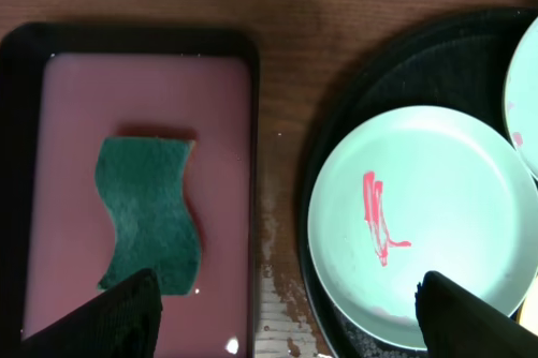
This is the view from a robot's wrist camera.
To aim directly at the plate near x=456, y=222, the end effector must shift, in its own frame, down.
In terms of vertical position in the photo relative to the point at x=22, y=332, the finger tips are further up.
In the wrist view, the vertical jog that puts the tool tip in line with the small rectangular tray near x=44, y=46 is 1.5 inches up.
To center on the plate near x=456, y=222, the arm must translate right.
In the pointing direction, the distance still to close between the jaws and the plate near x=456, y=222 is 6.4 inches.
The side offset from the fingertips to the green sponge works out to 4.2 inches to the left.
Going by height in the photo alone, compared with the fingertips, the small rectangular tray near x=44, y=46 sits higher.
